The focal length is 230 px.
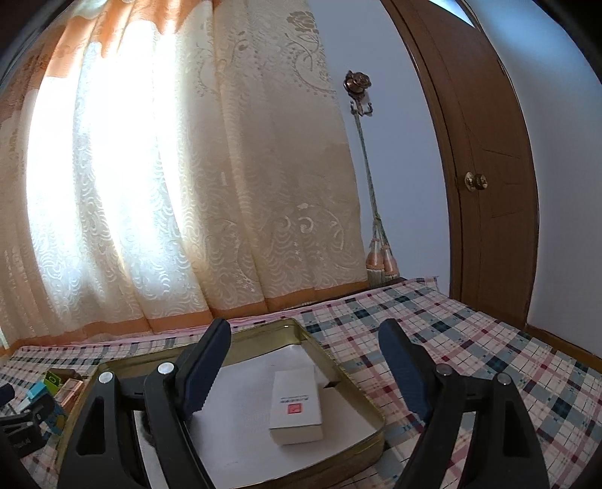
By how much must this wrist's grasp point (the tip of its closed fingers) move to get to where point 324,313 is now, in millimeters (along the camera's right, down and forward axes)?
(34, 56, 256)

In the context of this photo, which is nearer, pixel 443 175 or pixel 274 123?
pixel 274 123

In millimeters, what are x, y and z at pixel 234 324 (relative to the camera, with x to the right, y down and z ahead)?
(-121, 113, 383)

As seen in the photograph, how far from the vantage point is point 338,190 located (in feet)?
1.30

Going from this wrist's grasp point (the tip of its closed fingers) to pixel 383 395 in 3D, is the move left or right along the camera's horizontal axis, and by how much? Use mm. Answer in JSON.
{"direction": "right", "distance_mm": 78}

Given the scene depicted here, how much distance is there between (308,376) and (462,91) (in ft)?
2.76

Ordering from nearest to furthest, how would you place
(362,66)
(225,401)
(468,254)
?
1. (225,401)
2. (362,66)
3. (468,254)

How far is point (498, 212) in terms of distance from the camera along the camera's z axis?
53.5 centimetres

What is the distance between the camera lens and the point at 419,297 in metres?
0.37

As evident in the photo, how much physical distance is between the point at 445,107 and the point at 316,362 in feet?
2.48

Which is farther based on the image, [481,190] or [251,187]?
[481,190]

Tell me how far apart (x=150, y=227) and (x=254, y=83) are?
300 millimetres

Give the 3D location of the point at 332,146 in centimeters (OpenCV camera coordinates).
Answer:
(5.1, -19.8, 37.0)

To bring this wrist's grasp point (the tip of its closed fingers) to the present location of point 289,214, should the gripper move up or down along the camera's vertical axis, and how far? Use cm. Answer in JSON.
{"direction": "up", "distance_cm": 11.2}

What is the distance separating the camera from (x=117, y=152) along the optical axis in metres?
0.28

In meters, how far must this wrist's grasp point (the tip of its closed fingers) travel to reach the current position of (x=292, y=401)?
0.09

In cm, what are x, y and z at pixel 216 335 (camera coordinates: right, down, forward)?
(-3.9, 3.4, 9.5)

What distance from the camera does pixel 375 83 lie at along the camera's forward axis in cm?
43.7

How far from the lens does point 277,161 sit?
1.159ft

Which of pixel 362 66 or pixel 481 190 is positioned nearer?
pixel 362 66

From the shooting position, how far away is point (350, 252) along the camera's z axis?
43.6cm

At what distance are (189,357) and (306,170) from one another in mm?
352

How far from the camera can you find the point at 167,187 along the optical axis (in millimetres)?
332

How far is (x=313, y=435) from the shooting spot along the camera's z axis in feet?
0.47

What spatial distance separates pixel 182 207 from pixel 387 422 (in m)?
0.42

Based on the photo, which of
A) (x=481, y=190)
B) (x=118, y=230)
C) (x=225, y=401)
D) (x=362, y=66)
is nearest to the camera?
(x=225, y=401)

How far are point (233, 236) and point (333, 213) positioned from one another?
0.18 m
